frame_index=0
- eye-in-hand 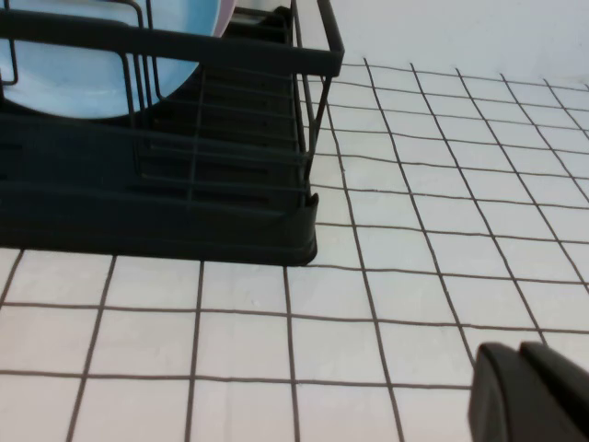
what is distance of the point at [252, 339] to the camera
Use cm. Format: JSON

{"result_cm": 24.8}

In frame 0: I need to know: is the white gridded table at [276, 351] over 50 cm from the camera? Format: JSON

{"result": false}

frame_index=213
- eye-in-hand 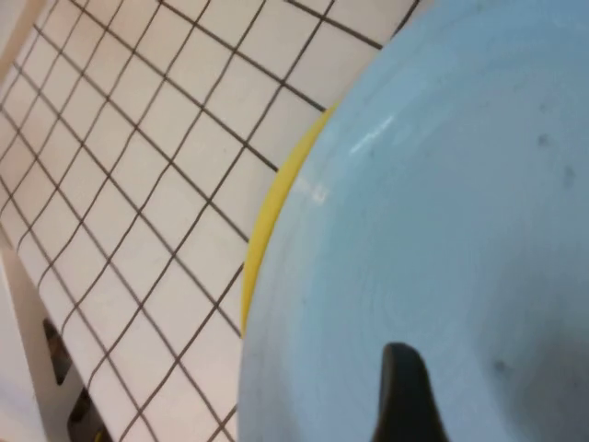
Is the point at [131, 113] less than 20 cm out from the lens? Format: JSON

{"result": false}

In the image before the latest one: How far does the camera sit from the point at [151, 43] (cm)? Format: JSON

{"result_cm": 22.1}

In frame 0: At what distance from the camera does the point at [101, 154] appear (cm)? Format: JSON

{"result_cm": 31.1}

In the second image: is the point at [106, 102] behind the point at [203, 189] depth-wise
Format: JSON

{"result": true}

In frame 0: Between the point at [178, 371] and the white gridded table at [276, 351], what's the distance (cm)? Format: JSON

{"result_cm": 4.3}

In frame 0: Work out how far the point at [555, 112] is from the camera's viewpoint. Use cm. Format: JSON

{"result_cm": 45.9}

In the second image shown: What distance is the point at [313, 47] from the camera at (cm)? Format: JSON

{"result_cm": 25.5}

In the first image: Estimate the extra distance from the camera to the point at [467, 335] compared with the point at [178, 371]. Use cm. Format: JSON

{"result_cm": 4.2}

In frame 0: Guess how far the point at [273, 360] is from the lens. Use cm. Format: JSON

{"result_cm": 24.2}

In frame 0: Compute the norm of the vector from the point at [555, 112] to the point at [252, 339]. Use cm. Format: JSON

{"result_cm": 34.7}

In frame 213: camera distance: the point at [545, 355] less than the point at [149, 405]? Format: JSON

{"result": true}

